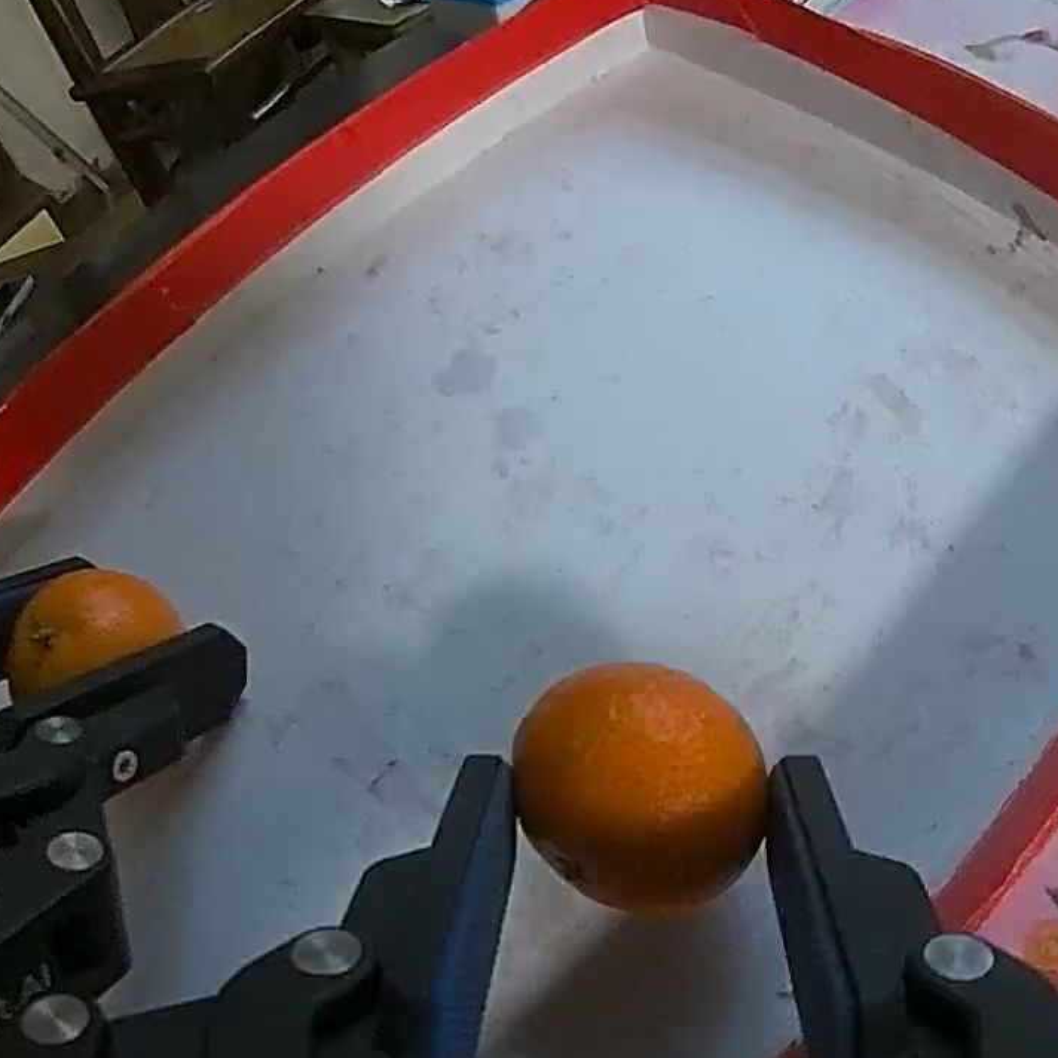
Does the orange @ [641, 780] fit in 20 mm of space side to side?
No

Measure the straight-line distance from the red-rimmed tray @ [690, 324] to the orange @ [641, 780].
101 mm

